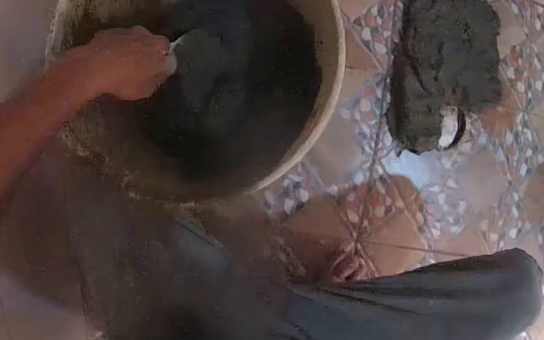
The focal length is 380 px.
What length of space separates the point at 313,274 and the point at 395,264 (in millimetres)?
154

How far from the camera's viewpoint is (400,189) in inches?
25.82

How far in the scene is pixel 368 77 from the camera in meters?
0.634

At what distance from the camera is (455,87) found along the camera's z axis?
0.594m

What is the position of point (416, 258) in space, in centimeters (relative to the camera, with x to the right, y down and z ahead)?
(27.0, 16.1, 66.3)

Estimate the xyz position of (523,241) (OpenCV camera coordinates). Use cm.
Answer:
(51.6, 13.9, 64.7)

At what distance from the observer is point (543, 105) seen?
0.615 m

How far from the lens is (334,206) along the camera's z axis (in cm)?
66.3

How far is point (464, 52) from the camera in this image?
23.00 inches

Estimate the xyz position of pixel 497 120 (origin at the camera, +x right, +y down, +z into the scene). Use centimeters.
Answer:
(42.4, -9.6, 62.3)

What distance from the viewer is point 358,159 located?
0.656 m

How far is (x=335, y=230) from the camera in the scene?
669 millimetres

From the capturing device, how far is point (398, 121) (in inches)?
25.05

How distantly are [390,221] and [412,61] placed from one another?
0.282 meters

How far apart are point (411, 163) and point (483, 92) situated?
19.2cm
